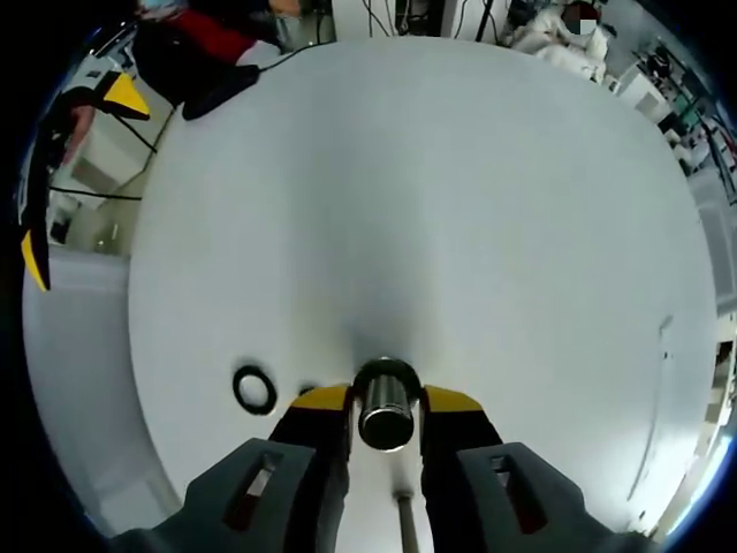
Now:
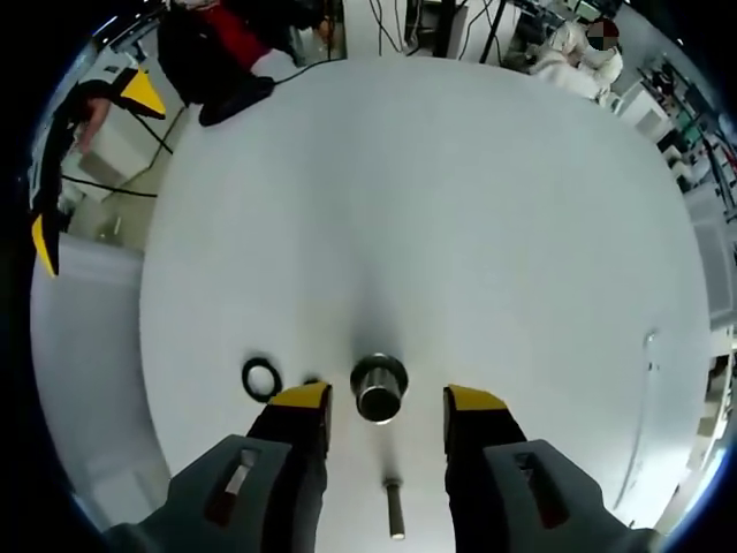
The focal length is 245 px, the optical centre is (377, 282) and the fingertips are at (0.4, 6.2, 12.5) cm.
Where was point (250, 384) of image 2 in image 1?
[241, 395]
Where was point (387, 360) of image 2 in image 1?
[394, 363]
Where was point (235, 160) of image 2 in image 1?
[219, 152]
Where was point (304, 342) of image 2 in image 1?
[298, 347]
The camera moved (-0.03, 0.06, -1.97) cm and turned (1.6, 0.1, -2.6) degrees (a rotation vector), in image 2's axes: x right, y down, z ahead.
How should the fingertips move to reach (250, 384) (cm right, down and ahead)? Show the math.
In image 1: (241, 395)
Lens distortion: too large to triangulate
Depth by eye ~ 15.4 cm
Right of the camera ~ -9.5 cm
Down from the camera ~ 7.6 cm
From the fingertips = (right, down, depth) - fingertips = (-9.5, 7.6, 15.4) - (0.4, 6.2, 12.5) = (-9.9, 1.4, 2.9) cm
Between the fingers? no
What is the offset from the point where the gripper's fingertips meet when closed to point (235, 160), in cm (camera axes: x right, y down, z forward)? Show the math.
In image 1: (219, 152)
Lens distortion: too large to triangulate
Depth by eye ~ 19.8 cm
Right of the camera ~ -14.6 cm
Down from the camera ~ -12.6 cm
From the fingertips = (right, down, depth) - fingertips = (-14.6, -12.6, 19.8) - (0.4, 6.2, 12.5) = (-15.0, -18.8, 7.3) cm
Between the fingers? no
